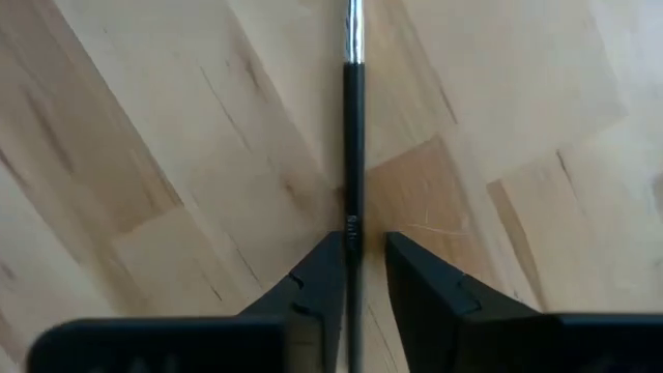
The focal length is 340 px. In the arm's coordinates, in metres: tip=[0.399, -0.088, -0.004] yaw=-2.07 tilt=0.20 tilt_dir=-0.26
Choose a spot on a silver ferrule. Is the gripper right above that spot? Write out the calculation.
Silver ferrule: pixel (350, 48)
Going straight down, the gripper lands at: (371, 244)
Offset right in the picture ≈ -0.007 m
Offset up in the picture ≈ 0.059 m
Picture right, in the arm's axes = (cos(yaw), sin(yaw)) = (cos(-2.07), sin(-2.07)) = (-0.479, -0.878)
Picture up, in the arm's axes = (-sin(yaw), cos(yaw)) = (0.878, -0.479)
Move = offset right × picture right + offset up × picture up = -0.007 × (-0.479, -0.878) + 0.059 × (0.878, -0.479) = (0.055, -0.022) m
New position = tip + move = (0.399, -0.088) + (0.055, -0.022) = (0.454, -0.110) m
Length of the move = √(0.055² + (-0.022)²) = 0.059 m
Lined up (within 0.02 m)? 0.059 ≥ 0.02, so no
